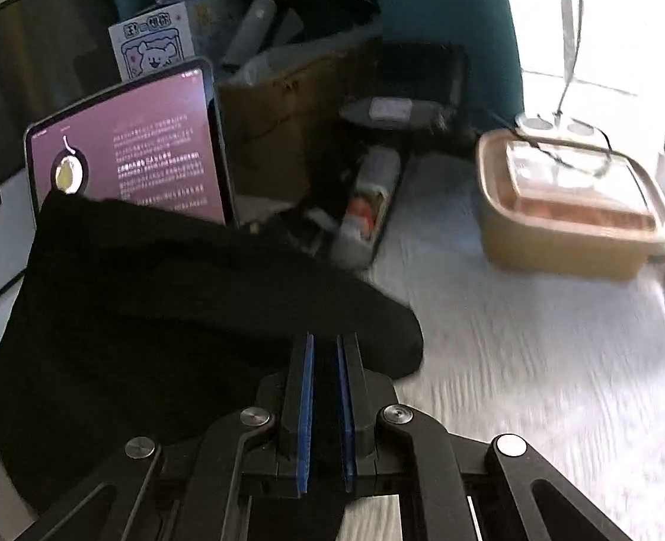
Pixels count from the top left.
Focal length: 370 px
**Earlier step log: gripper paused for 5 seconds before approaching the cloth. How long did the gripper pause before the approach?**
5 seconds

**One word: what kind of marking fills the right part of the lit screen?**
Text

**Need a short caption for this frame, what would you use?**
Gripper facing dark cloth on a cluttered table

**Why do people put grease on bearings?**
Grease cuts friction and wear between the moving parts.

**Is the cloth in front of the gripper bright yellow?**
No, it's black.

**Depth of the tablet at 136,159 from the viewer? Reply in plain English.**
Measured from the camera, the tablet at 136,159 is 27.9 cm away.

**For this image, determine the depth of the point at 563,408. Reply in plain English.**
From the lens, the point at 563,408 is about 16.2 cm away.

